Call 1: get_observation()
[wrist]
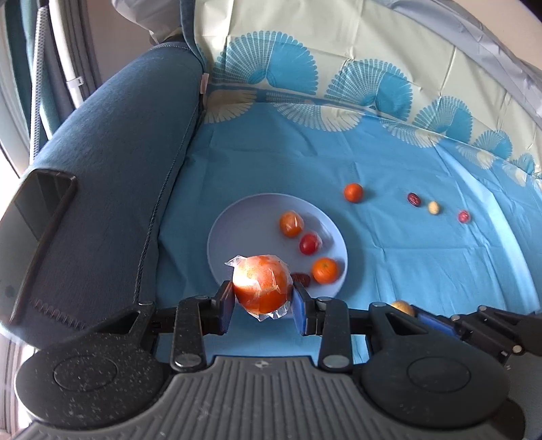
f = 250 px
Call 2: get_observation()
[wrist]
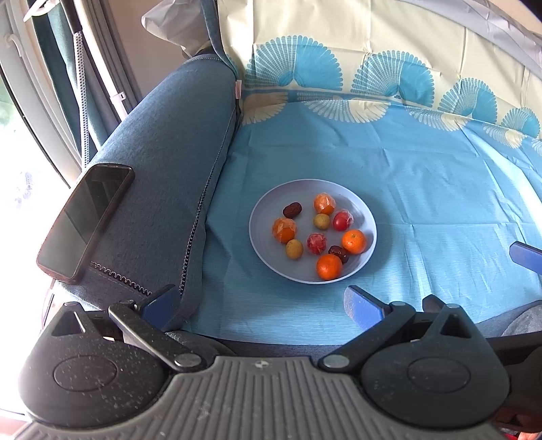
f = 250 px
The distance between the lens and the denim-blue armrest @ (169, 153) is 35.0 centimetres.
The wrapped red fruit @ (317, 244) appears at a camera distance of 35.9 centimetres.
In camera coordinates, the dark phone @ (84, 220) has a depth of 23.6 centimetres.
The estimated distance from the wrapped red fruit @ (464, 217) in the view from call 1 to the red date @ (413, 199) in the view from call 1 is 15.1 centimetres.
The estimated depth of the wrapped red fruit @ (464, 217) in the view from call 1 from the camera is 44.1 centimetres.
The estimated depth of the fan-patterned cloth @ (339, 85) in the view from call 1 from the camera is 56.8 centimetres.
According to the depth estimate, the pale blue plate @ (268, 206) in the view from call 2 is 41.7 centimetres from the camera.
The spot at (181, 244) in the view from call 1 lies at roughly 35.3 centimetres from the camera.
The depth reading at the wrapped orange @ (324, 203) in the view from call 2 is 39.9 centimetres.
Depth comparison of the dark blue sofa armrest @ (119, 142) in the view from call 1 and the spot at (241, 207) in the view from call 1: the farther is the spot at (241, 207) in the view from call 1.
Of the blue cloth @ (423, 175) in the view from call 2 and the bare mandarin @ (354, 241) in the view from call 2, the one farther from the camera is the blue cloth.
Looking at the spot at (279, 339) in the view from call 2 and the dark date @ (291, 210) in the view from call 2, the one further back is the dark date @ (291, 210) in the view from call 2.
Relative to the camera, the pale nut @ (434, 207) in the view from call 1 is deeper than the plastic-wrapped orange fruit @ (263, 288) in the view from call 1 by 31.2 centimetres.
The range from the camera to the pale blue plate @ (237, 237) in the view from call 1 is 36.6 centimetres.
